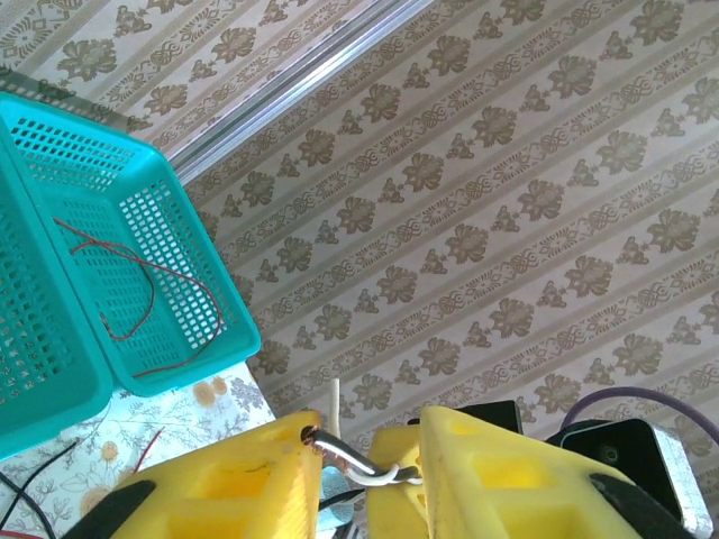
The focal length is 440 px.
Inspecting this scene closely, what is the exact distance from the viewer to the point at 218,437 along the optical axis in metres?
0.607

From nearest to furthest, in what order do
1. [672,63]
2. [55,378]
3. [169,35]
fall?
[55,378]
[169,35]
[672,63]

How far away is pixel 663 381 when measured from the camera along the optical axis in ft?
2.159

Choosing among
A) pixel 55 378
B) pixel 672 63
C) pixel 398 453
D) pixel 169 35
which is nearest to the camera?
pixel 398 453

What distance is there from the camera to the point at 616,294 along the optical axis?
670 mm

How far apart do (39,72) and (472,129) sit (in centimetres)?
59.2

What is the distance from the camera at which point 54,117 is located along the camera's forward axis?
0.494 metres

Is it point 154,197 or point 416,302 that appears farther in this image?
point 416,302

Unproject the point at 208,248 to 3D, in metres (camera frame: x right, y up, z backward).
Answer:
(-0.229, 0.032, -0.645)

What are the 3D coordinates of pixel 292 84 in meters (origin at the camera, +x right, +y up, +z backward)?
(-0.122, 0.319, -0.749)

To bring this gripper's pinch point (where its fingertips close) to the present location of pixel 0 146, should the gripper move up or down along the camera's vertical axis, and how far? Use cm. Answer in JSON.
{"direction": "up", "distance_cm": 15.0}

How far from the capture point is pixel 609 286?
26.44 inches

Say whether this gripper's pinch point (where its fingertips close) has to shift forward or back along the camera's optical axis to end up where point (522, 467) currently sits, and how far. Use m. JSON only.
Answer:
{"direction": "back", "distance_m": 0.022}

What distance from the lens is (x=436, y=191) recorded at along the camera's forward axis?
0.730 metres

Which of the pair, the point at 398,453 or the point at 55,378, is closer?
the point at 398,453

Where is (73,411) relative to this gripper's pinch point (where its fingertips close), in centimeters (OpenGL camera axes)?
(-22.7, -7.5, -24.2)

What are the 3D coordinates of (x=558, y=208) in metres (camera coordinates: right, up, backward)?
(0.308, 0.098, -0.686)

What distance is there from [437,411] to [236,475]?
0.127 ft

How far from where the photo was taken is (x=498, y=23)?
2.284ft

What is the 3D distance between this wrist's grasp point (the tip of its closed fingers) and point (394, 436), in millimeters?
85

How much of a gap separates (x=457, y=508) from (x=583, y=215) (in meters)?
0.709

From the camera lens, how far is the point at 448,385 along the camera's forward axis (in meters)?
0.737

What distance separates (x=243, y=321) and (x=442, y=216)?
0.360 metres

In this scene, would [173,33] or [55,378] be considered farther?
[173,33]

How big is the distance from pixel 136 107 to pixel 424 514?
689 millimetres

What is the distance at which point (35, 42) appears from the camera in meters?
0.470

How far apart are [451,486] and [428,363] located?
69.8 centimetres
